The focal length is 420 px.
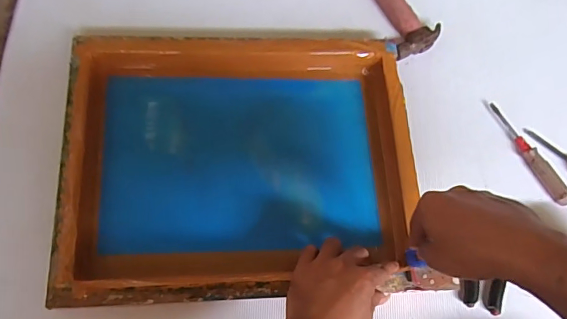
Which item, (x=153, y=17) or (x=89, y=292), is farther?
(x=153, y=17)

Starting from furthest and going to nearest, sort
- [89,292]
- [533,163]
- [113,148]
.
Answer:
1. [533,163]
2. [113,148]
3. [89,292]

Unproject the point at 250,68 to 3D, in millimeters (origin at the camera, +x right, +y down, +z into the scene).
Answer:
(-48, -127, 607)

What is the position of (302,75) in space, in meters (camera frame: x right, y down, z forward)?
(0.025, -0.120, 0.630)

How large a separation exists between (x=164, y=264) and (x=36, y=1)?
412mm

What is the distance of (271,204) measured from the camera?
557 mm

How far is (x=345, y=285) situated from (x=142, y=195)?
27.4 cm

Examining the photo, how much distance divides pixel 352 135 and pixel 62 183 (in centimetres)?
38.2

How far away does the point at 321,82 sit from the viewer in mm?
637

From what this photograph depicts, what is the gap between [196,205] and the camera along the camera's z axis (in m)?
0.544

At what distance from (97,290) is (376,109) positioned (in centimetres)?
43.6

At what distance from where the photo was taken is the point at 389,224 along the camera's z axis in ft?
1.859

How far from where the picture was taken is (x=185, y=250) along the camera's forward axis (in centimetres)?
53.1

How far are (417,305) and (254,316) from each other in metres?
0.206

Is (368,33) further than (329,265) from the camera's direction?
Yes

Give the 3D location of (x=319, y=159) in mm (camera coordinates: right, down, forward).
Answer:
(47, 1, 577)

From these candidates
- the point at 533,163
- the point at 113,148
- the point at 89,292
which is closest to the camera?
the point at 89,292

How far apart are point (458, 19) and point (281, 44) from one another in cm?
28.8

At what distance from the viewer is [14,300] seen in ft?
1.469

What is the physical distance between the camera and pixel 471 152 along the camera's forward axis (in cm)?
62.6

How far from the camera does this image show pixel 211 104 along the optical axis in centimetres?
58.6

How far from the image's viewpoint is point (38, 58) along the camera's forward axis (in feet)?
1.810
